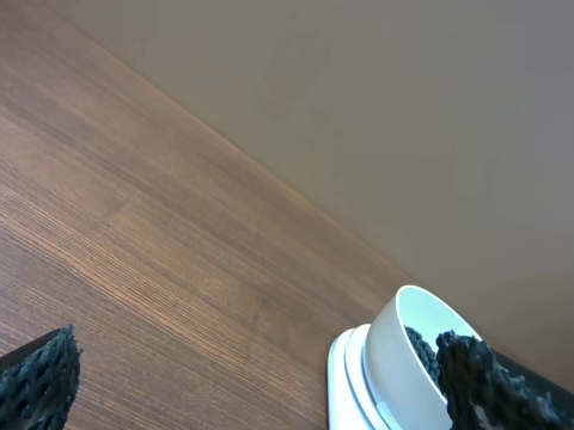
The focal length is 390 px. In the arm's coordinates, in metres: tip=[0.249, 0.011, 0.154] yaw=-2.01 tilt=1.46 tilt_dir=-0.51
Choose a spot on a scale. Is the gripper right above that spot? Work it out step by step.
Scale: pixel (344, 388)
Spot straight below the gripper: below the image
Offset right in the image ≈ 0.187 m
Offset up in the image ≈ 0.133 m
Image right, in the arm's axes = (cos(yaw), sin(yaw)) = (cos(-2.01), sin(-2.01)) = (-0.425, -0.905)
Image up, in the arm's axes = (-sin(yaw), cos(yaw)) = (0.905, -0.425)
Move = offset right × image right + offset up × image up = 0.187 × (-0.425, -0.905) + 0.133 × (0.905, -0.425) = (0.041, -0.226) m
New position = tip + move = (0.249, 0.011) + (0.041, -0.226) = (0.290, -0.215) m
Length of the move = √(0.041² + (-0.226)²) = 0.230 m
Lined up (within 0.02 m)? 0.230 ≥ 0.02, so no
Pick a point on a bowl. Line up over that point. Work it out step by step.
Bowl: pixel (404, 366)
Spot straight below the gripper: below the image
Offset right in the image ≈ 0.185 m
Offset up in the image ≈ 0.118 m
Image right, in the arm's axes = (cos(yaw), sin(yaw)) = (cos(-2.01), sin(-2.01)) = (-0.425, -0.905)
Image up, in the arm's axes = (-sin(yaw), cos(yaw)) = (0.905, -0.425)
Move = offset right × image right + offset up × image up = 0.185 × (-0.425, -0.905) + 0.118 × (0.905, -0.425) = (0.028, -0.218) m
New position = tip + move = (0.249, 0.011) + (0.028, -0.218) = (0.277, -0.207) m
Length of the move = √(0.028² + (-0.218)²) = 0.220 m
Lined up to begin with (within 0.02 m)? 0.220 ≥ 0.02, so no
